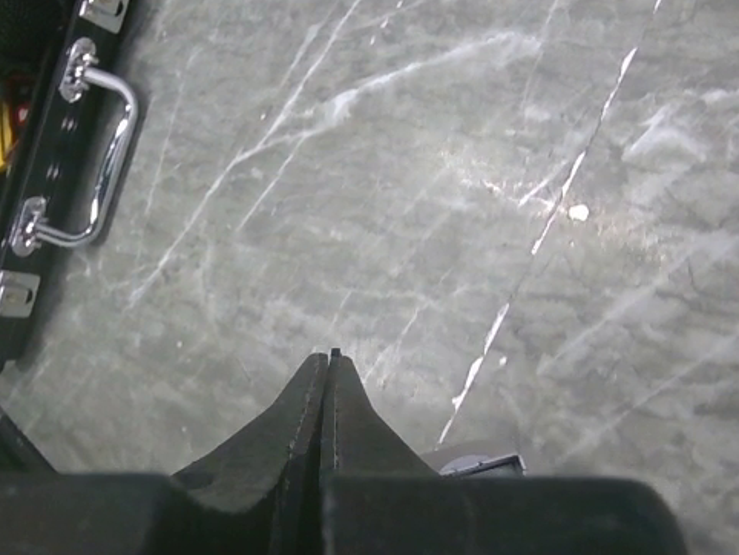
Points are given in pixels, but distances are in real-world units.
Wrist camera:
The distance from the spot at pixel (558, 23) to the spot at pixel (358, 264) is 124 millimetres.
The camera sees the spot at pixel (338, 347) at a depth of 267 millimetres.
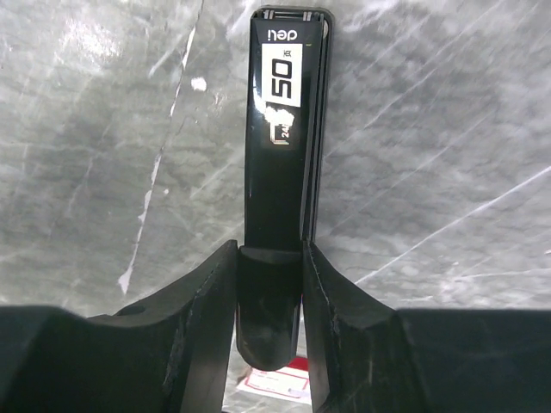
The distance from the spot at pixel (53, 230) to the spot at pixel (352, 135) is 182 millimetres.
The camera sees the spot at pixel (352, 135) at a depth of 158 millimetres.
